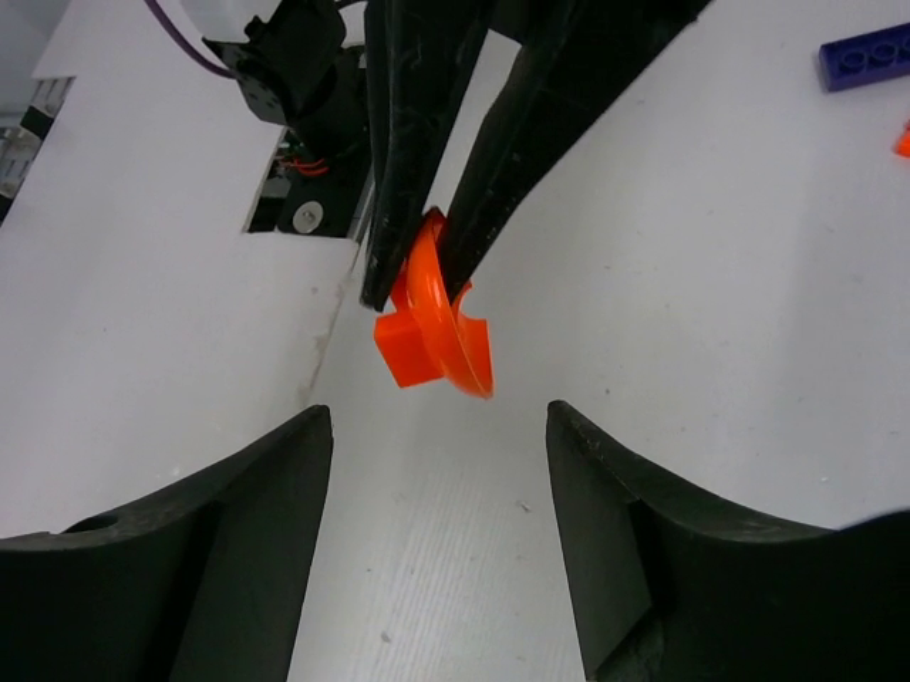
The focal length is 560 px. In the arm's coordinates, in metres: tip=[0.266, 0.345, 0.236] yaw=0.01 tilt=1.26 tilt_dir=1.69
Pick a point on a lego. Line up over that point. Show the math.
Lego: at (870, 57)
Spot straight below the gripper: (438, 417)
Error right in the picture: about 0.214 m
Error up in the picture: about 0.253 m
Picture right, in the arm's axes = (cos(yaw), sin(yaw)) = (cos(0.01), sin(0.01)) = (1.000, 0.010)
Picture up, in the arm's axes = (-sin(yaw), cos(yaw)) = (-0.010, 1.000)
Move = error right * picture right + error up * picture up = 0.214 * (1.000, 0.010) + 0.253 * (-0.010, 1.000) = (0.211, 0.255) m
New position = tip + move = (0.266, 0.345) + (0.211, 0.255) = (0.477, 0.600) m
Length of the move = sqrt(0.211^2 + 0.255^2) = 0.331 m
Lined up to begin with (within 0.02 m)? 0.331 >= 0.02, so no
